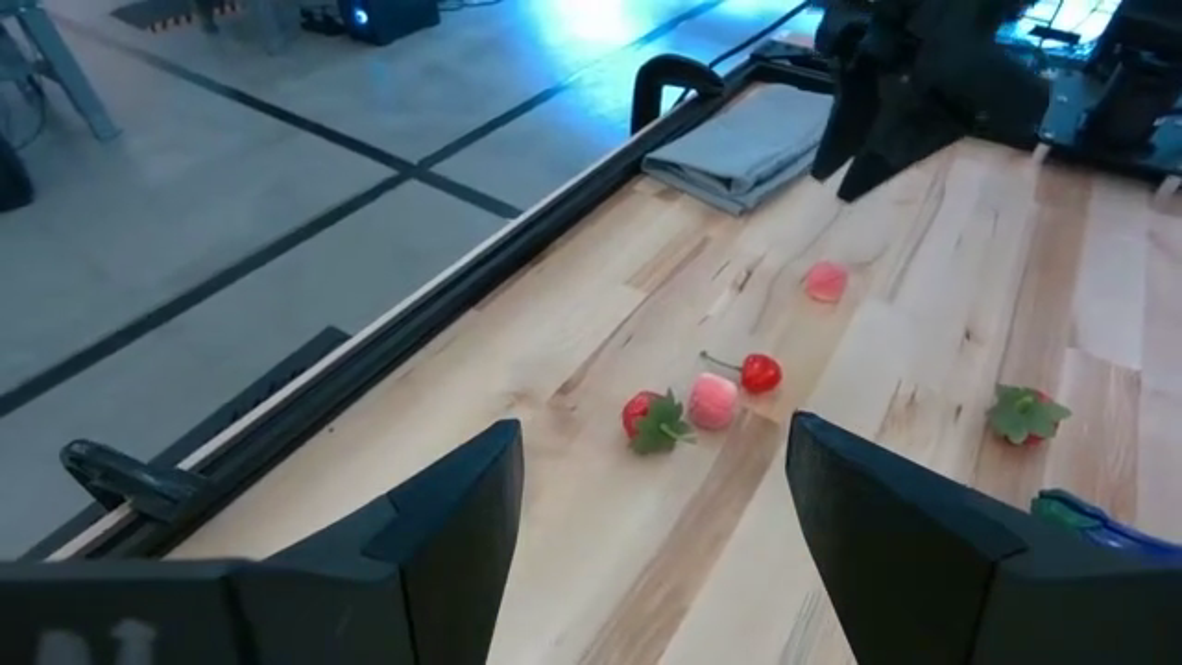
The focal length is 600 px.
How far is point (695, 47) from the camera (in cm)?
314.4
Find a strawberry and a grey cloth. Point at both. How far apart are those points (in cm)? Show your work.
Strawberry: at (1027, 416), depth ~ 33.2 cm
Grey cloth: at (748, 148), depth ~ 55.9 cm
Difference across the image ~ 24.3 cm
Depth difference = 55.9 - 33.2 = 22.7 cm
Total distance = sqrt(difference across the image**2 + depth difference**2) = sqrt(24.3**2 + 22.7**2) = 33.3 cm
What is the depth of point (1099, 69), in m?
0.680
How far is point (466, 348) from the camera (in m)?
0.397
